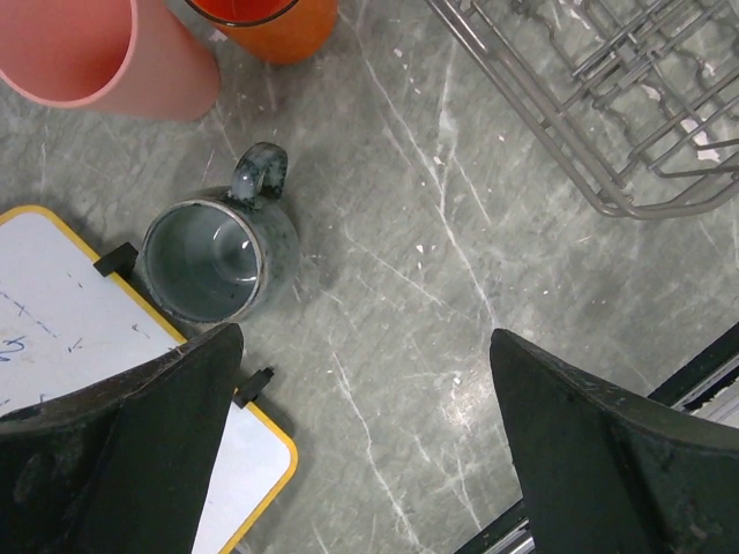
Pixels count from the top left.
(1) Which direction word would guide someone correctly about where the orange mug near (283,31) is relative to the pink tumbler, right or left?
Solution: Right.
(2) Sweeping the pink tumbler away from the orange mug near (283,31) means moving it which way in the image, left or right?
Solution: Left.
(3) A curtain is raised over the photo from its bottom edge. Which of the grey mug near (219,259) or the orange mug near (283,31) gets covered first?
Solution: The grey mug.
